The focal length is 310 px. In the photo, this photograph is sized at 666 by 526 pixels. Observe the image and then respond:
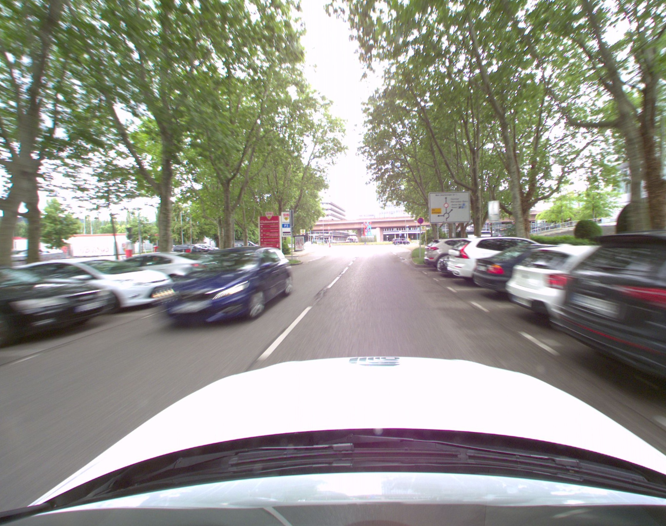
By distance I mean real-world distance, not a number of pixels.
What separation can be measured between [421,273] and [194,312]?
9857mm

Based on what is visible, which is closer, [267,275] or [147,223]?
[267,275]

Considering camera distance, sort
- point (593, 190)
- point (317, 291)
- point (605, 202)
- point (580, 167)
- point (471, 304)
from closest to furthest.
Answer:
point (471, 304)
point (317, 291)
point (580, 167)
point (593, 190)
point (605, 202)

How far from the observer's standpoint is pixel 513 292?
5.63 metres

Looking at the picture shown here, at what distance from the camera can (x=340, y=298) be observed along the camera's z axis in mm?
8419

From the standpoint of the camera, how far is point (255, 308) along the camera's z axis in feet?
23.3

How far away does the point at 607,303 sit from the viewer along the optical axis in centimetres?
299

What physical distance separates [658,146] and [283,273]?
23.7 metres

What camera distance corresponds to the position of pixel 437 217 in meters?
18.7

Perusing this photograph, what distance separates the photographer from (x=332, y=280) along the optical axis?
12340 millimetres

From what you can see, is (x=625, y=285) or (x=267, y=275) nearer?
(x=625, y=285)

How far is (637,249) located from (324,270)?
14.5m

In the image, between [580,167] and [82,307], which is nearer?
[82,307]

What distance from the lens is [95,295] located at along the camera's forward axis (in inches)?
280

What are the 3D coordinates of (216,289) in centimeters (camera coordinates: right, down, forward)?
(-225, 50, 659)

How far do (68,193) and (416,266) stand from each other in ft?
79.7

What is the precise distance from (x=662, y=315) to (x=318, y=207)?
212 ft

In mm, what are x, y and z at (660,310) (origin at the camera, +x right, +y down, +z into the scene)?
(2972, 437, 2535)

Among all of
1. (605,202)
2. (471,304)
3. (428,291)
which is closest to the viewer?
(471,304)

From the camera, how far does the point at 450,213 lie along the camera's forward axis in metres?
18.4

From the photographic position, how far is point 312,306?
7597 mm

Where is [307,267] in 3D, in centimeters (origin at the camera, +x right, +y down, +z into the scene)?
(-144, 26, 1951)

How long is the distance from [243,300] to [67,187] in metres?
23.8
